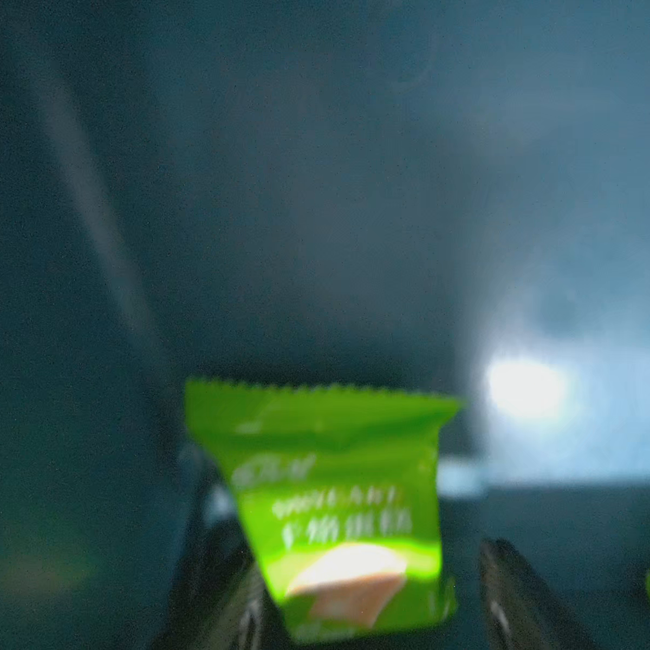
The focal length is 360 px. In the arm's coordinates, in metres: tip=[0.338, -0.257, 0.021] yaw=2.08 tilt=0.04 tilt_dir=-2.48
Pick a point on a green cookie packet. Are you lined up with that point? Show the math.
Green cookie packet: at (336, 506)
Spot straight below the gripper: (355, 539)
Offset right in the picture ~ -0.004 m
Offset up in the picture ~ 0.019 m
Picture right, in the arm's axes = (cos(yaw), sin(yaw)) = (cos(2.08), sin(2.08)) = (-0.487, 0.873)
Picture up, in the arm's axes = (-sin(yaw), cos(yaw)) = (-0.873, -0.487)
Move = offset right * picture right + offset up * picture up = -0.004 * (-0.487, 0.873) + 0.019 * (-0.873, -0.487) = (-0.015, -0.013) m
Goal = tip + move = (0.338, -0.257) + (-0.015, -0.013) = (0.323, -0.270) m
Length of the move = sqrt((-0.015)**2 + (-0.013)**2) = 0.01985 m
Lined up (within 0.02 m)? 0.01985 < 0.02, so yes
